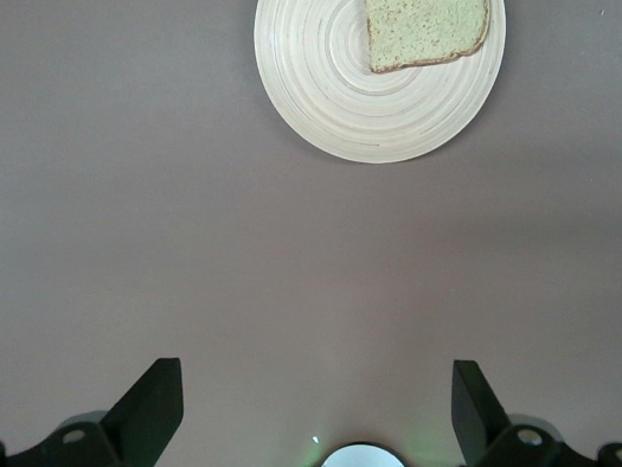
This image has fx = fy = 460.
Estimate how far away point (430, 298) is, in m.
0.665
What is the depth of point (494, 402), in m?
0.122
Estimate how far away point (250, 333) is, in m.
0.707
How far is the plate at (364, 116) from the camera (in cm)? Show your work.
Real size: about 30.9 cm
Opposite edges: (255, 43), (504, 43)
Size in the image = 504 - 255 = 249 px
Depth = focal length * real size / size in the image = 460 * 30.9 / 249 = 57.1 cm
